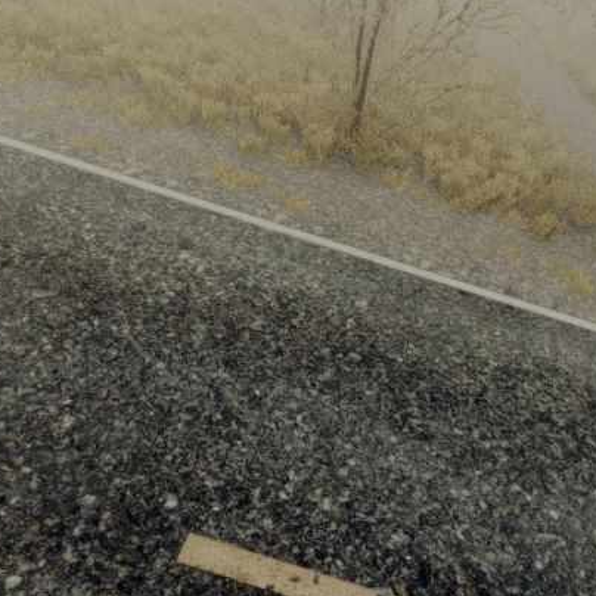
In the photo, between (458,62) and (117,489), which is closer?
(117,489)

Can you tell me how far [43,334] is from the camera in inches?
161

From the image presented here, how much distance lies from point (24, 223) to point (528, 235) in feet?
21.5

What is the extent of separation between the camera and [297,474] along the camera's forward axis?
3488 millimetres

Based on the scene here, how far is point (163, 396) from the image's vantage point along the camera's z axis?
3.82 metres

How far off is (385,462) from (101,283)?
3012 millimetres

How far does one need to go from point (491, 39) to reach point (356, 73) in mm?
12851

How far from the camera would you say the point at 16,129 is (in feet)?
21.8

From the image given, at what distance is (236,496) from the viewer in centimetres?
333

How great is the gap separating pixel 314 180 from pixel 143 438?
465 centimetres

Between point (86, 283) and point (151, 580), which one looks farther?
point (86, 283)

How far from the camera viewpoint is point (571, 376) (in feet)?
15.2

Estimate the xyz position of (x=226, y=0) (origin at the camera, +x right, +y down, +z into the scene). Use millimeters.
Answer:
(-1739, -7551, 12220)

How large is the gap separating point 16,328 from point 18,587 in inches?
78.0

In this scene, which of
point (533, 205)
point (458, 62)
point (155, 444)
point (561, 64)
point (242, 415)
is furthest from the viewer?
point (561, 64)

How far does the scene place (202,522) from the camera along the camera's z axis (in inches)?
125

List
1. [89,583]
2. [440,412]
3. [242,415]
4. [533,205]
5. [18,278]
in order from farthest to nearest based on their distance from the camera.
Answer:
[533,205], [18,278], [440,412], [242,415], [89,583]

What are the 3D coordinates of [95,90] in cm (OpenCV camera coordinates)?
(-314, -329, 790)

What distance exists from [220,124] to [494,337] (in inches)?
210

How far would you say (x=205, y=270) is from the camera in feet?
16.3

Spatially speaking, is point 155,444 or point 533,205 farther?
point 533,205

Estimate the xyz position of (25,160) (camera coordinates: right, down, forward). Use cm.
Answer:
(-313, -162, 595)

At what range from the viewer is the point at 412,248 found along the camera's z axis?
617cm
